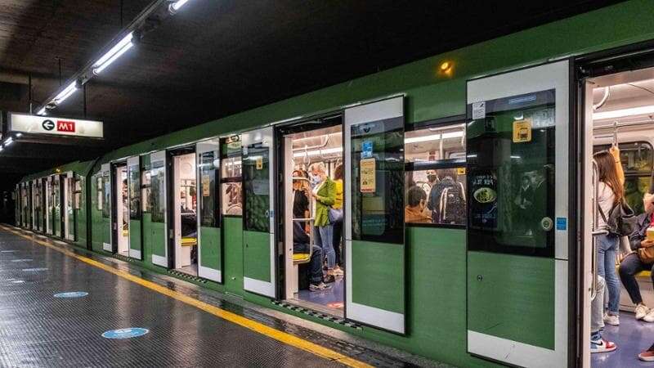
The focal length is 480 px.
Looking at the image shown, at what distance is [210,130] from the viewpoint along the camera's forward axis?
756 centimetres

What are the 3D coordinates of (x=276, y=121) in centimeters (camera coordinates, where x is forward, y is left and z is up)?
(589, 62, 77)

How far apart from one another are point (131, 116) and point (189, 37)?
16.3 feet

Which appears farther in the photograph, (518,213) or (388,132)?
(388,132)

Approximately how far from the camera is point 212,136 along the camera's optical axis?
24.2 feet

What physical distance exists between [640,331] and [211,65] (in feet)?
18.2

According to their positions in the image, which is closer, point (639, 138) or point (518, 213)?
point (518, 213)

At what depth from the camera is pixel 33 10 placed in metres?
4.35

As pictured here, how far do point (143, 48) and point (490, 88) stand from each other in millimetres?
3758

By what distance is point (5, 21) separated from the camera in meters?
4.60

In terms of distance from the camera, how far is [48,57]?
5.74m

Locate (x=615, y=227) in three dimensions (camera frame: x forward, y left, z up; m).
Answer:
(4.79, -2.88, -0.44)

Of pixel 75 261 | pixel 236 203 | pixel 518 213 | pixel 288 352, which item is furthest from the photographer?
pixel 75 261

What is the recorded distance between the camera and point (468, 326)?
3639 millimetres

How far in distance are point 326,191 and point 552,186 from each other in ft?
14.2

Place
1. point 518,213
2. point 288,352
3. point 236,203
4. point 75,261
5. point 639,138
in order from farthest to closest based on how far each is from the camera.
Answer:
1. point 75,261
2. point 236,203
3. point 639,138
4. point 288,352
5. point 518,213

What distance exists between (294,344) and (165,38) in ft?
11.0

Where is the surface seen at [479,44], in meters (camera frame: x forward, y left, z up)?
(3.73, -1.19, 1.08)

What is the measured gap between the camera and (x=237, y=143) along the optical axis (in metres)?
6.80

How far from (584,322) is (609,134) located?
11.3ft

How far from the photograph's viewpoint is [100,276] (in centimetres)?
876

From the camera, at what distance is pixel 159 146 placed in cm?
920

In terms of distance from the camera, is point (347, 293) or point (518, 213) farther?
point (347, 293)
